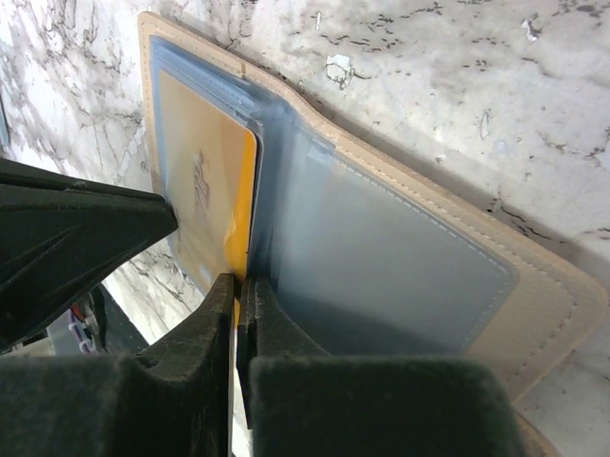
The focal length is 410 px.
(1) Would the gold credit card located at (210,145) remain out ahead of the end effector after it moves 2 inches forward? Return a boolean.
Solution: False
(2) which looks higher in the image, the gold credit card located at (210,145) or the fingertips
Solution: The gold credit card located at (210,145)
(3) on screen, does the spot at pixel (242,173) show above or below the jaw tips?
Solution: Above
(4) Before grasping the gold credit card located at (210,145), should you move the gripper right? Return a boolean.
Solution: False
